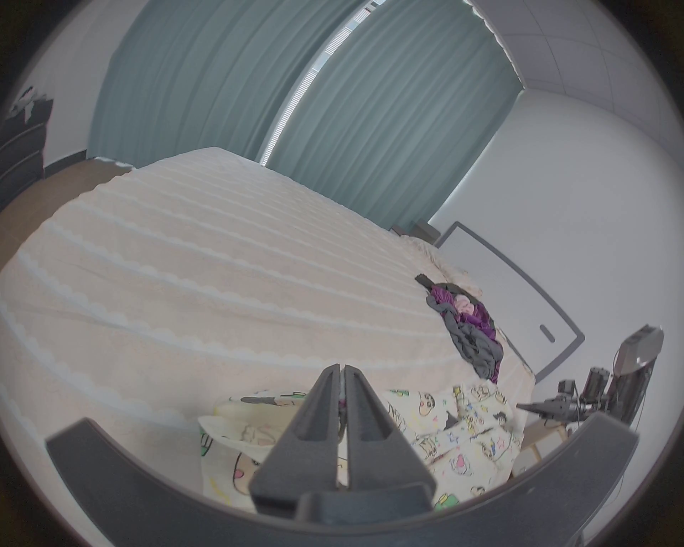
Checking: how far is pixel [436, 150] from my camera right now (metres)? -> Roughly 1.41 m.
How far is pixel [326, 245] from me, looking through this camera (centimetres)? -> Roughly 52 cm.
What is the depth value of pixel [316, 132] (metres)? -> Roughly 1.14 m.
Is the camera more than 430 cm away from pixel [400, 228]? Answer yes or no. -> No.
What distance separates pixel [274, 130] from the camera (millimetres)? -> Roughly 1033 mm.
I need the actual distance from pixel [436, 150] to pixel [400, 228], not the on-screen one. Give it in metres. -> Roughly 0.87 m.
